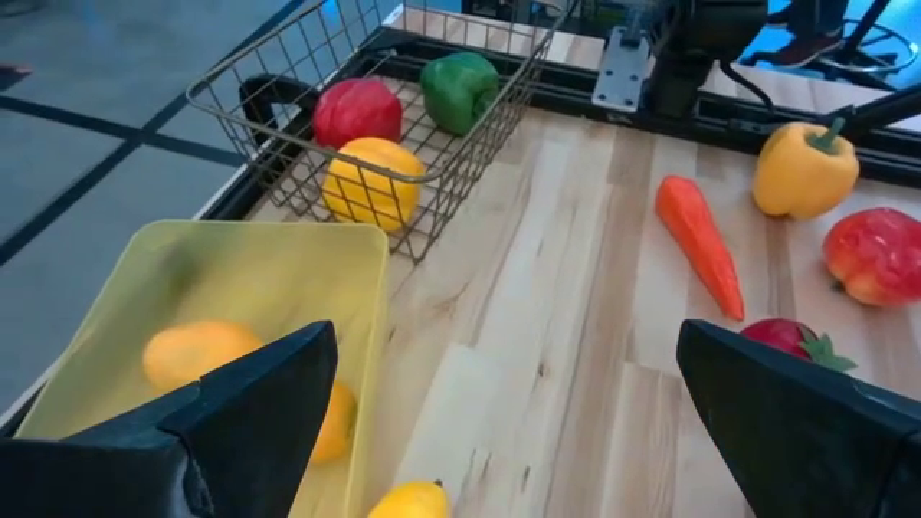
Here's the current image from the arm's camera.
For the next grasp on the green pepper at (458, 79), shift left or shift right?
left
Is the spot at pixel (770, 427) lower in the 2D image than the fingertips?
yes
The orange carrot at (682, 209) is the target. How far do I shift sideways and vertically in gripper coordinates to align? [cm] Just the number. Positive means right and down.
18, 4
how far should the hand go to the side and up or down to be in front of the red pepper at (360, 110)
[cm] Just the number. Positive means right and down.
-11, -4
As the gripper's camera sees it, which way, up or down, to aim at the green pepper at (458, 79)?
up
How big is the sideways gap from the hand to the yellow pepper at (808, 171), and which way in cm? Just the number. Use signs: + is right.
28
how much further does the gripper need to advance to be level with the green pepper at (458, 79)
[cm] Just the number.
40
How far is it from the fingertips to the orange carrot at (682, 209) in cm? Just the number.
36
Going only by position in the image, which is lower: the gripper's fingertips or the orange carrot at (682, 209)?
the gripper's fingertips
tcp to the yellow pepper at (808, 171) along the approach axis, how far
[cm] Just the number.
31
